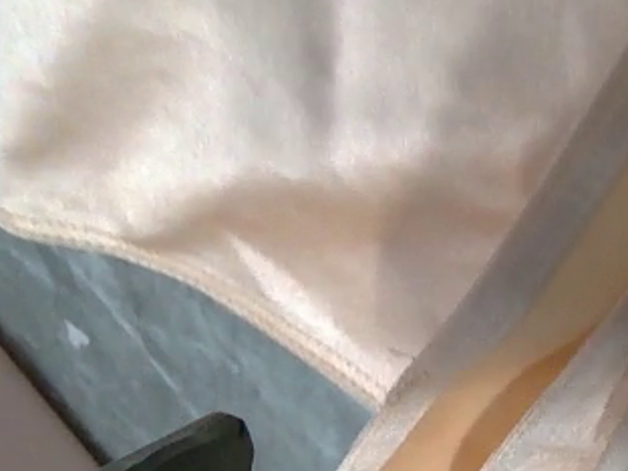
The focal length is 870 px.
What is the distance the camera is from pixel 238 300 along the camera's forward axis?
24.7 cm

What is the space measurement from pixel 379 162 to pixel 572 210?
0.226 ft

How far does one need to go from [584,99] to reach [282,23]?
6.7 centimetres

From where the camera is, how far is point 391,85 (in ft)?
0.588

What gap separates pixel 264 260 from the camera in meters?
0.232

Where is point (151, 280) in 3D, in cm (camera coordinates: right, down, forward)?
(-4.7, 1.4, 27.9)

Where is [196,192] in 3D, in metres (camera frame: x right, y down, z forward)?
(-0.027, -0.010, 0.225)

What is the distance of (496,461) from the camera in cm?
14.3

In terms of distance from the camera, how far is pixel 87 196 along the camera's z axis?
0.241 m

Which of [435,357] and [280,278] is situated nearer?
[435,357]

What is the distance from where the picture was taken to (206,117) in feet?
0.699

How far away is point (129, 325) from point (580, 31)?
19.9 centimetres

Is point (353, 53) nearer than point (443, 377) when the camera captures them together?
No

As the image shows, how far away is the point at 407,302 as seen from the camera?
0.209 metres

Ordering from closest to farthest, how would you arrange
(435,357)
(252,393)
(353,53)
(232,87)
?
(435,357), (353,53), (232,87), (252,393)

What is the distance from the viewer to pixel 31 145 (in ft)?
0.767

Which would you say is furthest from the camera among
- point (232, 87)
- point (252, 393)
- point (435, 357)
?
point (252, 393)

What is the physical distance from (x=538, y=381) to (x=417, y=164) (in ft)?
0.209

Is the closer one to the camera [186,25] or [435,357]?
[435,357]

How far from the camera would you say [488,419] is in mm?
141

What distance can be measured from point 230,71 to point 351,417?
0.106 meters

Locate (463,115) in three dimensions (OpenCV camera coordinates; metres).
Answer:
(0.029, -0.023, 0.171)

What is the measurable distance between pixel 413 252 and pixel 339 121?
3.3cm
